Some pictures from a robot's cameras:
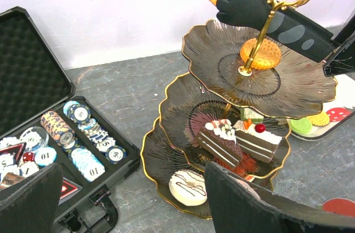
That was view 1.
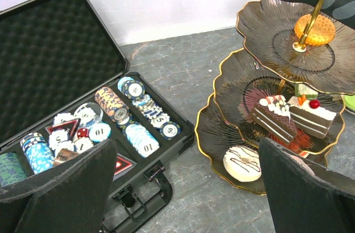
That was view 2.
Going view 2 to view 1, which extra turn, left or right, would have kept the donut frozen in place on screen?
left
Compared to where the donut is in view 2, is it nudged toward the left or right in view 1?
left
